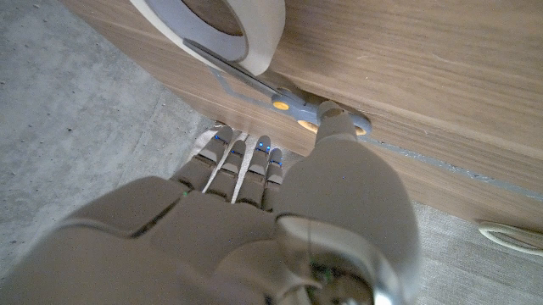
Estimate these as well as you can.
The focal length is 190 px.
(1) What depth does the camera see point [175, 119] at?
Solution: 0.50 m
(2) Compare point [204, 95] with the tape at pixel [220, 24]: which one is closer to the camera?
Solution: the tape at pixel [220, 24]
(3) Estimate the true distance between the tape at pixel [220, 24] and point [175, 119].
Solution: 0.41 m
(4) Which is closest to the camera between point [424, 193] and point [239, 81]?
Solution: point [239, 81]
